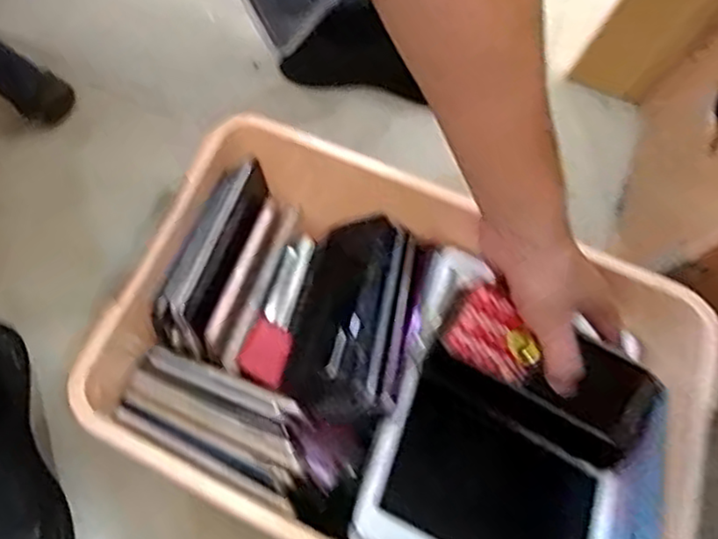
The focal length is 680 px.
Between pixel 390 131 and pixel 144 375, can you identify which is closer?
pixel 144 375

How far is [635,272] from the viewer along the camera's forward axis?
0.582 metres

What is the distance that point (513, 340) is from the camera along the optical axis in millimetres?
521

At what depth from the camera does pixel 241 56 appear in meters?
0.822

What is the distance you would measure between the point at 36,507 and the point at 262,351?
0.224 metres

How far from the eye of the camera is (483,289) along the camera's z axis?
0.518 m

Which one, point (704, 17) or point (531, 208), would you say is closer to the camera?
point (531, 208)

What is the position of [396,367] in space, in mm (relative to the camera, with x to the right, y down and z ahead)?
(22, 69, 545)

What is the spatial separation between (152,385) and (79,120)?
392 millimetres

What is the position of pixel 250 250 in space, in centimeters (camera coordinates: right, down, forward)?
(-9.7, -1.8, 59.7)

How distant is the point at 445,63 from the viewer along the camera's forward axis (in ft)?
1.205

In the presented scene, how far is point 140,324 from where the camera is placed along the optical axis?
578mm

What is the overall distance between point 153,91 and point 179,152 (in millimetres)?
89

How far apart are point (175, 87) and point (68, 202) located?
193 mm

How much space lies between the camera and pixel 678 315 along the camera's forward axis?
0.571 metres

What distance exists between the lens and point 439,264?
1.985ft

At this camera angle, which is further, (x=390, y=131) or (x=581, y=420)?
(x=390, y=131)

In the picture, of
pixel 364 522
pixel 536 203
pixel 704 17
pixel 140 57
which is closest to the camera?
pixel 536 203

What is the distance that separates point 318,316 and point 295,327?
0.90 inches

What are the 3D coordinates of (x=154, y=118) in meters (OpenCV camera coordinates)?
(-0.244, -0.180, 0.772)

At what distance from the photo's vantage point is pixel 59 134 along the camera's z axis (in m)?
0.773

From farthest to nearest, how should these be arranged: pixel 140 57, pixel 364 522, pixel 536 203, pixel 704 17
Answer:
pixel 140 57
pixel 704 17
pixel 364 522
pixel 536 203

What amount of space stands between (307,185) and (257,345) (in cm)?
15.1
